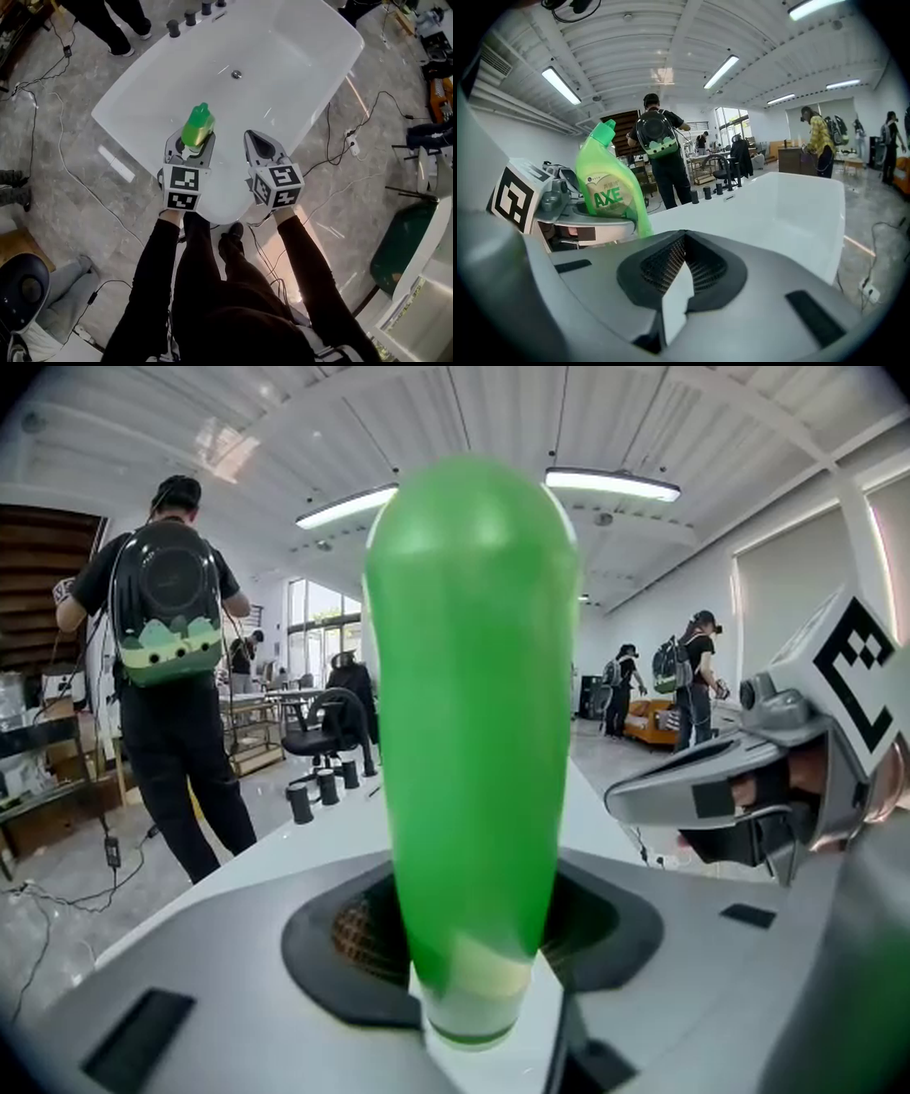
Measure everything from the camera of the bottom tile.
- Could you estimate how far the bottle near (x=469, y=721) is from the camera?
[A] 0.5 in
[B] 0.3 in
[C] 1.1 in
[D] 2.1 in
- [D]
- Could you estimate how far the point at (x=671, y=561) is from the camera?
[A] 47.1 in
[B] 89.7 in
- [B]
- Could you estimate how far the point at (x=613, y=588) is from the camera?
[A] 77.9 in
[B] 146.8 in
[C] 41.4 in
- [B]
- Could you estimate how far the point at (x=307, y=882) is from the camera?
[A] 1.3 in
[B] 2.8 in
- [B]
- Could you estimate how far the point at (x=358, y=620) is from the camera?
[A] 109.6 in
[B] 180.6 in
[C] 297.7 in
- [B]
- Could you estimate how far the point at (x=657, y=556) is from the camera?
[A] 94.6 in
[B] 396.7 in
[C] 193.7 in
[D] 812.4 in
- [A]
